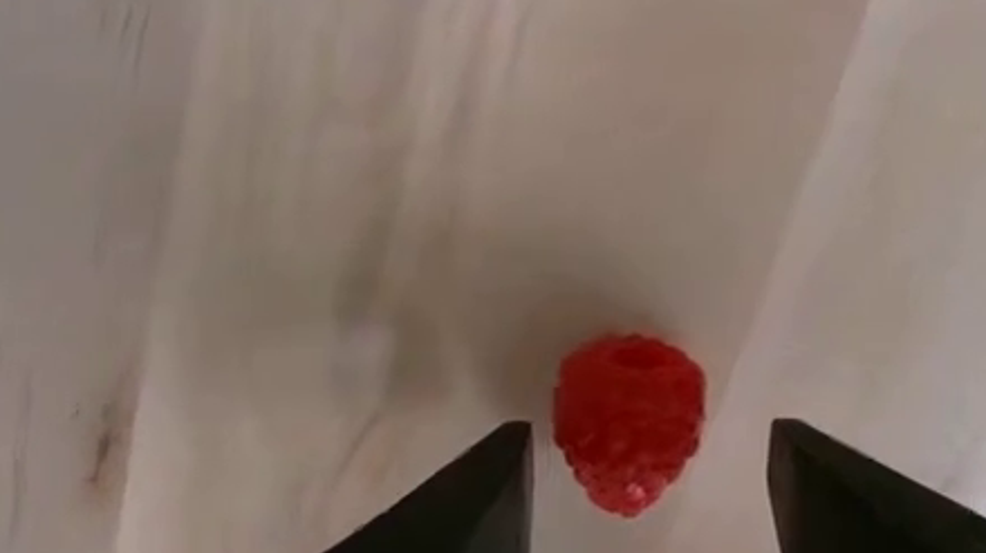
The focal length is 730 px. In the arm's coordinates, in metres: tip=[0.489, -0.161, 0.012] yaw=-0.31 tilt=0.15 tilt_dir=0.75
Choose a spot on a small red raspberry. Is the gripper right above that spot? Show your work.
Small red raspberry: pixel (626, 419)
Where the gripper would land: (663, 449)
Error right in the picture ~ -0.006 m
Error up in the picture ~ 0.004 m
Picture right, in the arm's axes = (cos(yaw), sin(yaw)) = (cos(-0.31), sin(-0.31)) = (0.952, -0.305)
Picture up, in the arm's axes = (-sin(yaw), cos(yaw)) = (0.305, 0.952)
Move = error right * picture right + error up * picture up = -0.006 * (0.952, -0.305) + 0.004 * (0.305, 0.952) = (-0.004, 0.006) m
New position = tip + move = (0.489, -0.161) + (-0.004, 0.006) = (0.485, -0.155) m
Length of the move = sqrt((-0.004)**2 + 0.006**2) = 0.007 m
Lined up (within 0.02 m)? 0.007 < 0.02, so yes
